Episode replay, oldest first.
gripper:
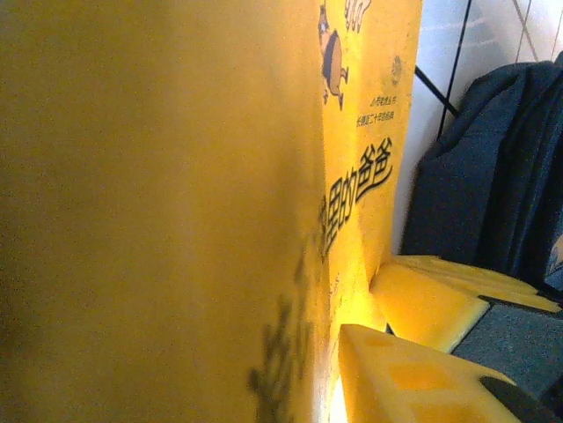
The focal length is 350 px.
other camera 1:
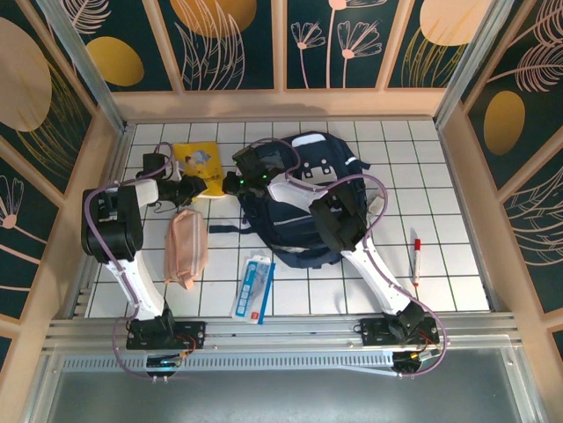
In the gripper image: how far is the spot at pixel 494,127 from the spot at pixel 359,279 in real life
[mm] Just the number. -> 116
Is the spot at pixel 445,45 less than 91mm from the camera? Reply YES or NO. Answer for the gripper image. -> NO
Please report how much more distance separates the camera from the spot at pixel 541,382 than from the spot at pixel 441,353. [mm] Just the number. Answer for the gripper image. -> 45
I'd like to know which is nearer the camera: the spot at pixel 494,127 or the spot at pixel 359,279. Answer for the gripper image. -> spot at pixel 359,279
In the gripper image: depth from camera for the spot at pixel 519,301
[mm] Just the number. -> 123
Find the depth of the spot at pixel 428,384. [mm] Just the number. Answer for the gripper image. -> 69
